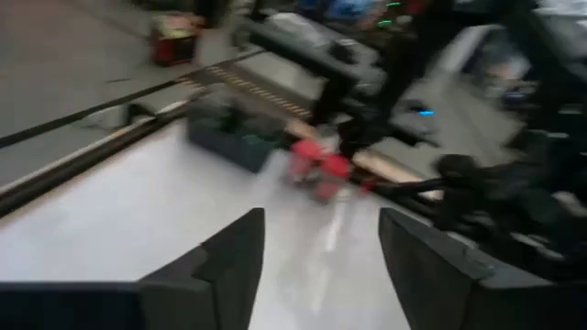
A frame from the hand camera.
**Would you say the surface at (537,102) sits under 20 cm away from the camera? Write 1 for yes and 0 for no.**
0

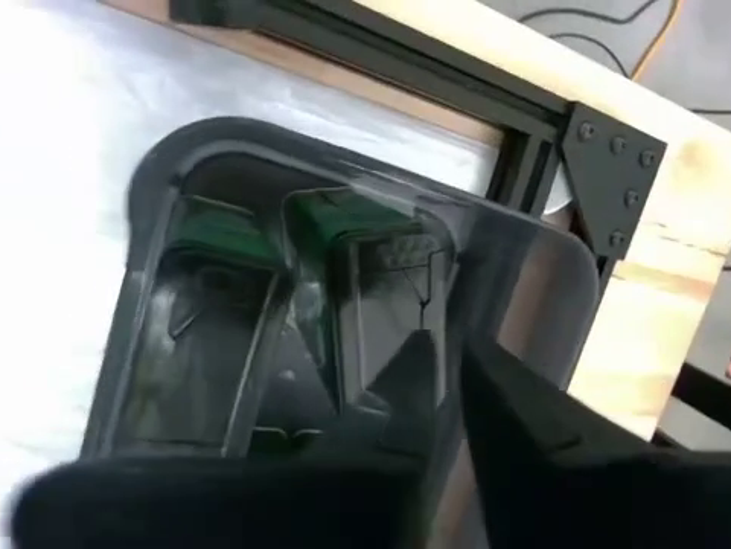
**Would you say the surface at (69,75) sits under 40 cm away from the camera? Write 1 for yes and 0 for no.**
1

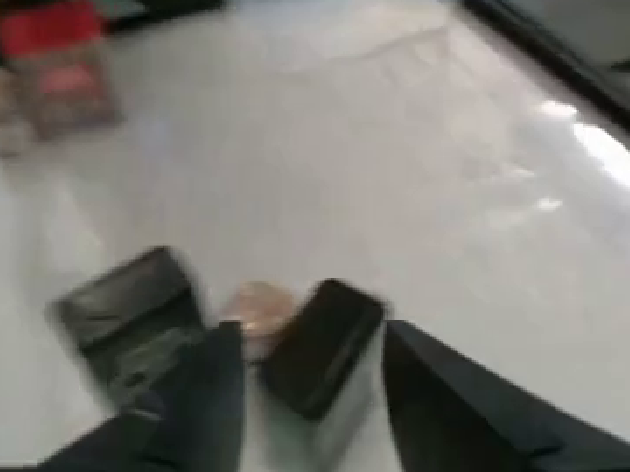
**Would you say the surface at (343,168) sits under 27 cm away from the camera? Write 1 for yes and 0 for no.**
0

